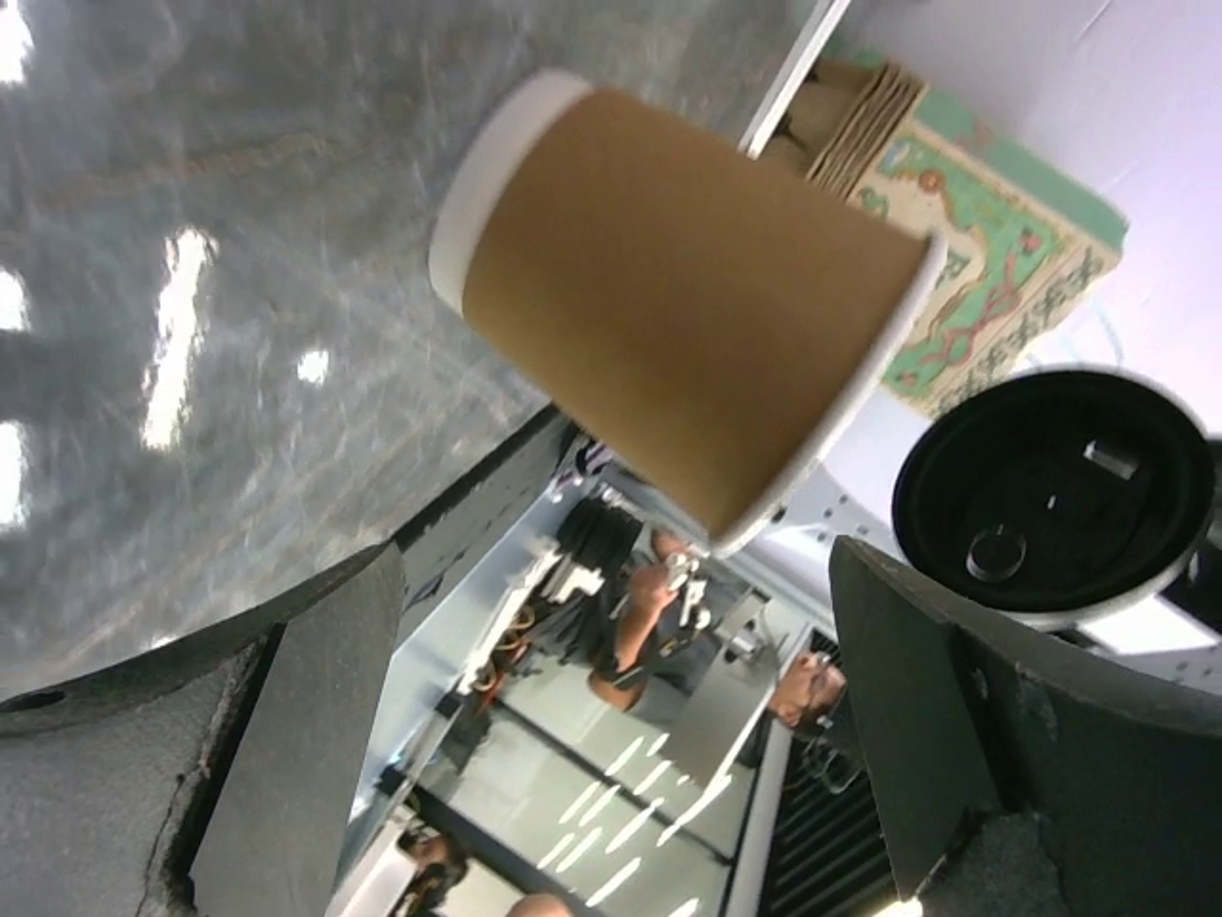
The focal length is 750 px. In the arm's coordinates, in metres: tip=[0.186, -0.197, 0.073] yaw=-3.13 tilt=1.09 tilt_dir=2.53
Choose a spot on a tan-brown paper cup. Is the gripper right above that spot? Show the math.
Tan-brown paper cup: pixel (707, 306)
Where the gripper would land: (325, 367)
Offset right in the picture: about 0.048 m
Offset up in the picture: about 0.015 m
Picture right, in the arm's axes = (cos(yaw), sin(yaw)) = (cos(-3.13), sin(-3.13)) = (-1.000, -0.012)
Picture up, in the arm's axes = (-sin(yaw), cos(yaw)) = (0.012, -1.000)
Move = offset right * picture right + offset up * picture up = 0.048 * (-1.000, -0.012) + 0.015 * (0.012, -1.000) = (-0.048, -0.016) m
Target = tip + move = (0.186, -0.197) + (-0.048, -0.016) = (0.138, -0.213) m
Distance to move = sqrt((-0.048)^2 + (-0.016)^2) = 0.051 m
Lined up (within 0.02 m)? 0.051 >= 0.02, so no
